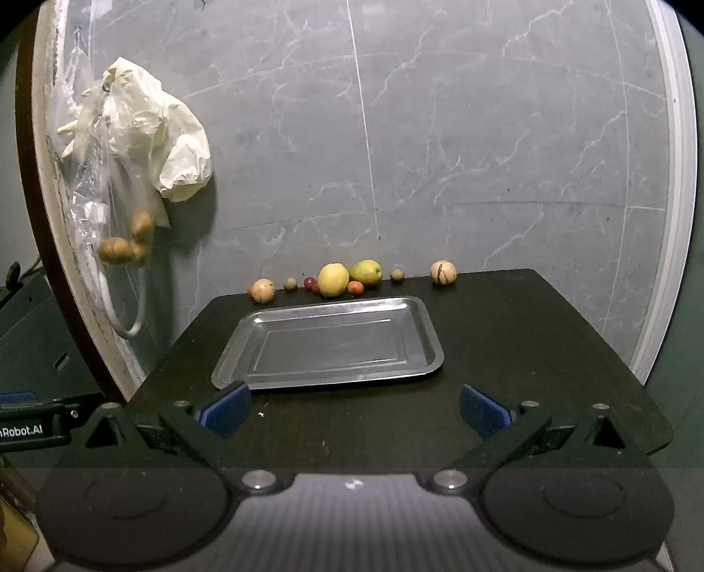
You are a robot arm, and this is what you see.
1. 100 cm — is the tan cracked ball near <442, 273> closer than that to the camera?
yes
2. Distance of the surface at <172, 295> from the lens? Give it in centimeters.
I'd estimate 68.1 cm.
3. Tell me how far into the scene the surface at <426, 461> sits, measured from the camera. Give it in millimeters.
Estimated at 250 mm.
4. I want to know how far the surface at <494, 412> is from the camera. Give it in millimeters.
100 mm, roughly.
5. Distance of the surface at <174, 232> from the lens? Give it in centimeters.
About 61.5 cm.
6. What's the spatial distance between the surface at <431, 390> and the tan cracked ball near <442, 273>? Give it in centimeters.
roughly 28.0 cm
